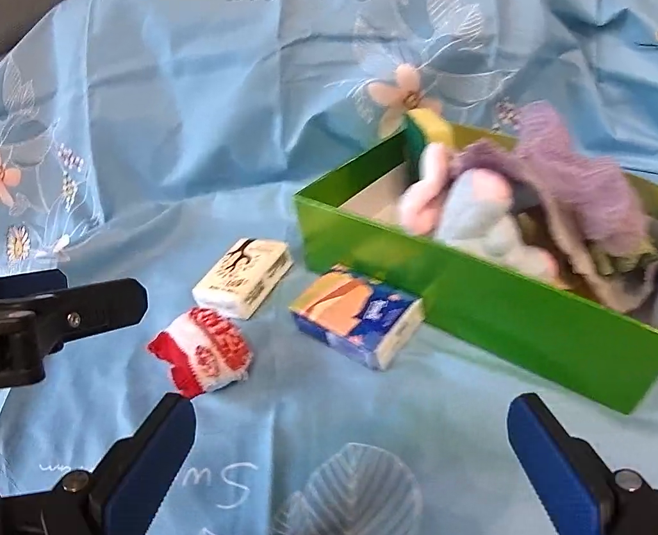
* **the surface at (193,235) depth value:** 0.402 m.
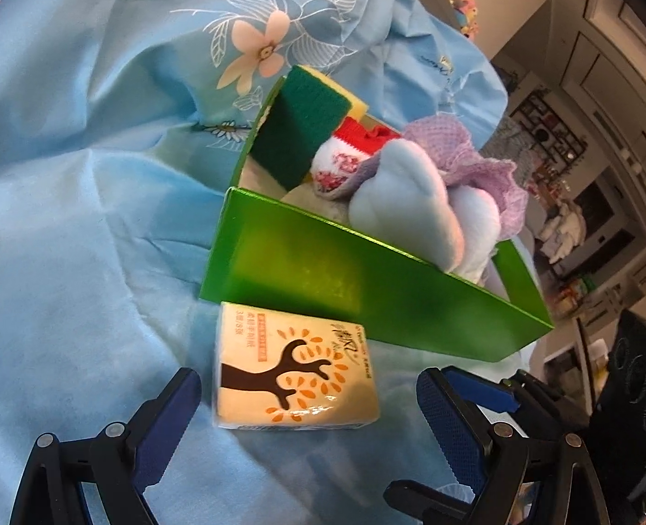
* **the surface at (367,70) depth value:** 0.368 m.
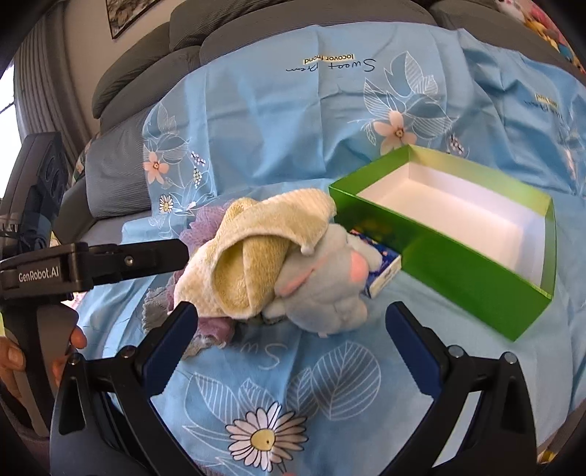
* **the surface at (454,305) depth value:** 0.173 m.
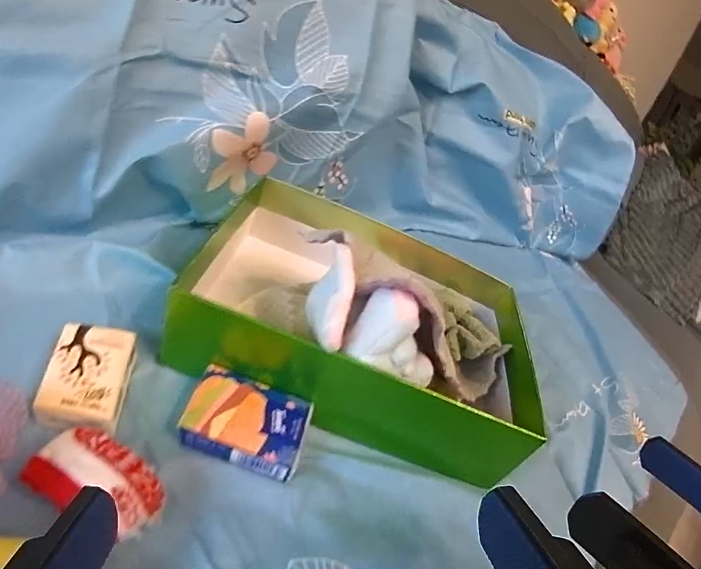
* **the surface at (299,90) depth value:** 0.406 m.
